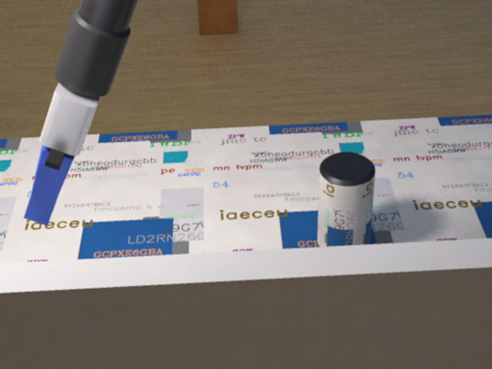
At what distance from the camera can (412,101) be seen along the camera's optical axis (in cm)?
249.8

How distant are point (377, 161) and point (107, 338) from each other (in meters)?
0.835

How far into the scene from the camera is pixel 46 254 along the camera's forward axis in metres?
1.056

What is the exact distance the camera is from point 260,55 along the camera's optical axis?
2.751 metres

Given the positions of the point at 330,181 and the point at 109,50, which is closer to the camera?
the point at 109,50

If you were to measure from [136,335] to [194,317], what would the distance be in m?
0.031

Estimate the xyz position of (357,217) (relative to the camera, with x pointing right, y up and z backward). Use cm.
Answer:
(13.3, -3.9, -98.9)

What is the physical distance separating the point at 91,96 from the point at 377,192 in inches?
21.43

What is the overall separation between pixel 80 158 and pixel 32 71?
5.238 feet

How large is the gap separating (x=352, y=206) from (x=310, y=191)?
0.171m

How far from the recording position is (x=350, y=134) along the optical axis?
1.247 m

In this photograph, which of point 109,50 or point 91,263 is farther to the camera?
point 109,50

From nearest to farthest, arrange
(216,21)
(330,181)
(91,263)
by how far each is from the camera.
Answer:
(91,263), (330,181), (216,21)

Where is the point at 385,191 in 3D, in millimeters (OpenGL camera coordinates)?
(191, -10, -1136)

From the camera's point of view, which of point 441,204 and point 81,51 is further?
point 441,204

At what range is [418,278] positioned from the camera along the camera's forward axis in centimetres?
38.8

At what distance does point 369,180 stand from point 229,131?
0.354m

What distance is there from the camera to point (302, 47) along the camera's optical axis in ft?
9.147

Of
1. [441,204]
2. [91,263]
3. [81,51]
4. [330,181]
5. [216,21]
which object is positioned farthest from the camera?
[216,21]

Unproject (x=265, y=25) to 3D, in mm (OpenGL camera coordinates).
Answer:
(69, 560, -2922)

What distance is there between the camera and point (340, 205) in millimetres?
977

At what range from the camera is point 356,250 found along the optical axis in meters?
0.397

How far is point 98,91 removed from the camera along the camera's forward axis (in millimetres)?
695
